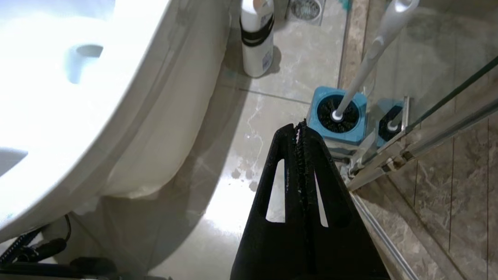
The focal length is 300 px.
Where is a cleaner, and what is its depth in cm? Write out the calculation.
Position in the image: (255, 32)
Edges: (240, 29), (273, 29)
Apparent size = 273 − 240 = 33 px
Physical size ≈ 6.9 cm
Distance = focal length × physical size / apparent size = 300 × 6.9 / 33 = 62.7 cm
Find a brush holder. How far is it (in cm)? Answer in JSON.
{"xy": [339, 121], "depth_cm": 55.3}
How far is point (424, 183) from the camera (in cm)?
65.8
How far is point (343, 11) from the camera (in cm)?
82.0
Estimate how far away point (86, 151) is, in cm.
28.4
